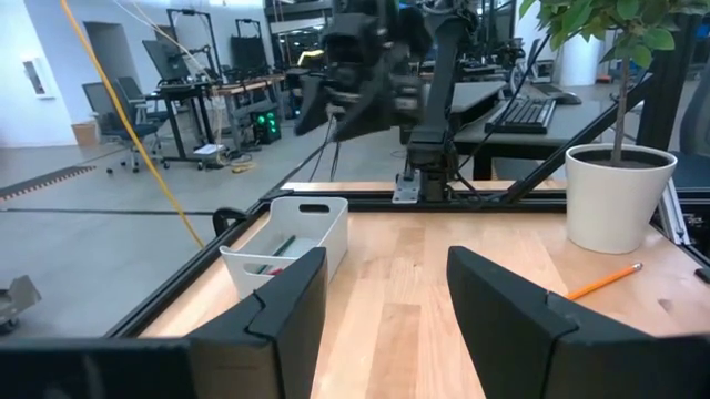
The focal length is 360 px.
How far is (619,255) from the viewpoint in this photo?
21.12 inches

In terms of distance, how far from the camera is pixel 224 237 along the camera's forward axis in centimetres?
67.2

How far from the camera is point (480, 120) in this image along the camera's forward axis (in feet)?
3.882

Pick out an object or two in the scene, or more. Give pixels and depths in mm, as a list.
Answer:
- orange pencil (605, 280): 479 mm
- white pot (614, 200): 498 mm

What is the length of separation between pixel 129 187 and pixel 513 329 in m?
4.613

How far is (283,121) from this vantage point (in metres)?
5.803

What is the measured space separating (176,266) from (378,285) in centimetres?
219.2

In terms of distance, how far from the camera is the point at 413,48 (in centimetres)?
47.8

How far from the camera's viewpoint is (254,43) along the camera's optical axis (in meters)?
5.342

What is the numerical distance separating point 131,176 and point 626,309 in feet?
16.297

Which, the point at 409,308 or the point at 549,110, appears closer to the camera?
the point at 409,308

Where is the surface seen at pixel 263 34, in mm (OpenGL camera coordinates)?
(-1424, 2535, -5391)

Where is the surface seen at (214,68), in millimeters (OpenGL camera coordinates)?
(-1955, 1839, -4877)

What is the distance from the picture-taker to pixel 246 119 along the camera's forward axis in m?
5.066

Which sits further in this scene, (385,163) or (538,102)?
(385,163)

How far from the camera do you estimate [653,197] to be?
0.491 meters

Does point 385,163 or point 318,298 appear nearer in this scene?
point 318,298

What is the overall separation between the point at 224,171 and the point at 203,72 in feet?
4.369
